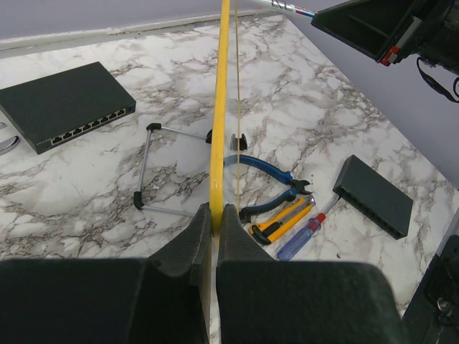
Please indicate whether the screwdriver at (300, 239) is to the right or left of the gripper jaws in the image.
right
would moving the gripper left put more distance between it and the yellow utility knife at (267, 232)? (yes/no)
yes
